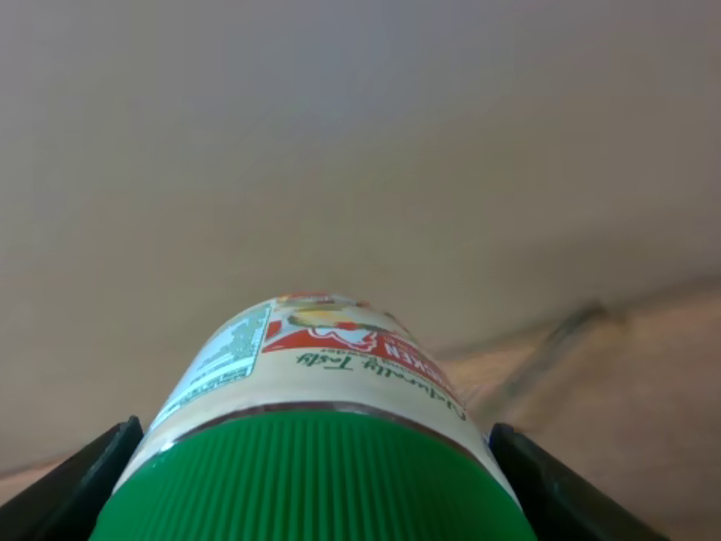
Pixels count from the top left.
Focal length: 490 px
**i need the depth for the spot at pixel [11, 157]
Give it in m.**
Approximately 0.193 m

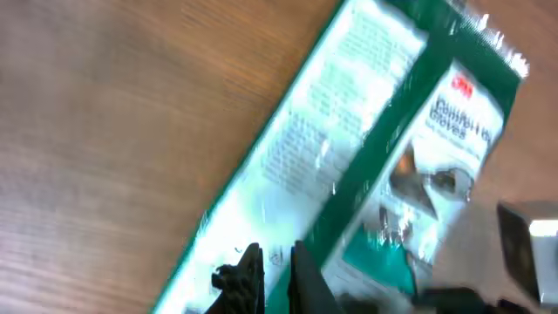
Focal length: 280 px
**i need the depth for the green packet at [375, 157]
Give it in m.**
Approximately 0.169 m

